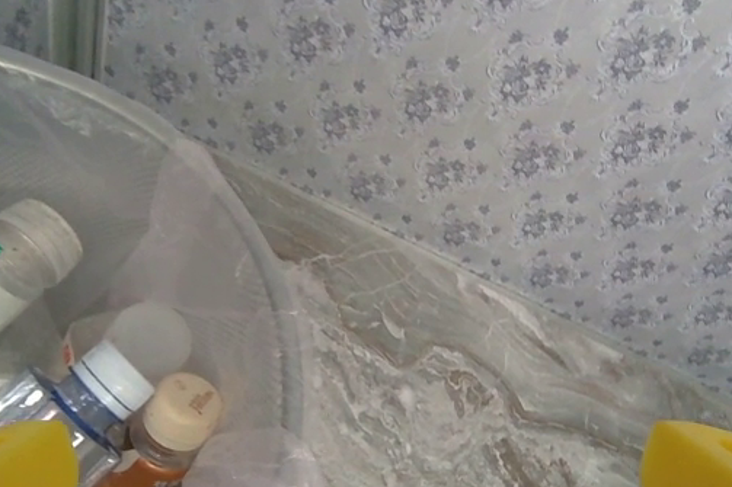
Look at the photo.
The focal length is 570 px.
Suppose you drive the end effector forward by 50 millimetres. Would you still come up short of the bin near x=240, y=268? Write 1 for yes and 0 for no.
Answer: 1
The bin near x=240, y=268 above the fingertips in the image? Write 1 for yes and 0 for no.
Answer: 1
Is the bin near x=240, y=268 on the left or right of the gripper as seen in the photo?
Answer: left
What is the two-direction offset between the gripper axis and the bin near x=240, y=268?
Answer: left by 45 millimetres, down by 36 millimetres
